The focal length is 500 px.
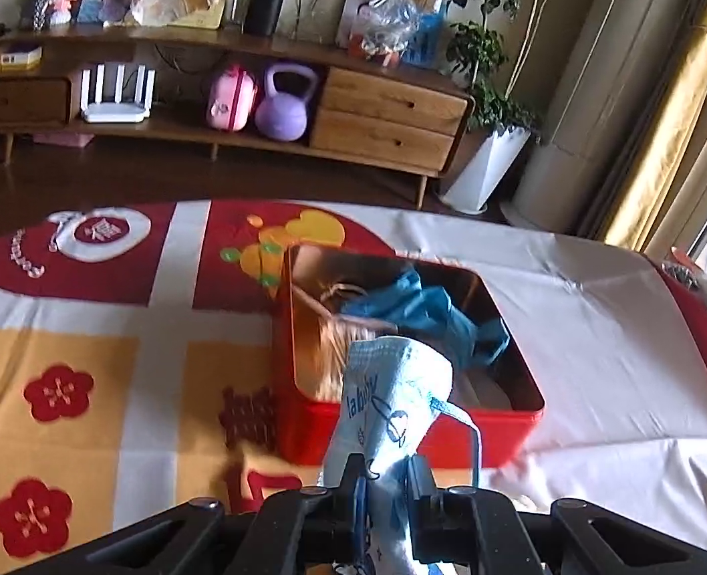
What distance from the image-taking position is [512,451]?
0.35m

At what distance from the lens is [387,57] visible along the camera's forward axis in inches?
64.77

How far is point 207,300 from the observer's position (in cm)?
43.3

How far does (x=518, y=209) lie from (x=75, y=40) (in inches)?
72.36

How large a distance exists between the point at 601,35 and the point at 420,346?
6.380 feet

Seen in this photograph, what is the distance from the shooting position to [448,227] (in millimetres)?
675

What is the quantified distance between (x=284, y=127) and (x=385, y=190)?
480 mm

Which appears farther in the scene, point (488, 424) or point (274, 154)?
point (274, 154)

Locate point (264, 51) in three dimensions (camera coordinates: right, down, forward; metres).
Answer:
(-0.296, -0.779, 1.497)

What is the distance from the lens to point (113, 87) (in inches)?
61.25

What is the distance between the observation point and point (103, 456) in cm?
28.4

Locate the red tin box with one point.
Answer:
[458, 436]

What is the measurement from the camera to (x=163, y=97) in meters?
1.76

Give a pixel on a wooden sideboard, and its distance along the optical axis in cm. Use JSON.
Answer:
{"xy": [364, 116], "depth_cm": 164.5}

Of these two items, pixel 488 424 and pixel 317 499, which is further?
pixel 488 424

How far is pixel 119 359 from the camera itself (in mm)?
353

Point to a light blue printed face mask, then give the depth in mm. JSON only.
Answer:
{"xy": [391, 408], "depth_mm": 139}

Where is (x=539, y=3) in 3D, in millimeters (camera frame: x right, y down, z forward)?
(674, -1102, 1583)

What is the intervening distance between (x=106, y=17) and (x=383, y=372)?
1888mm

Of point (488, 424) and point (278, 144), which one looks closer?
point (488, 424)
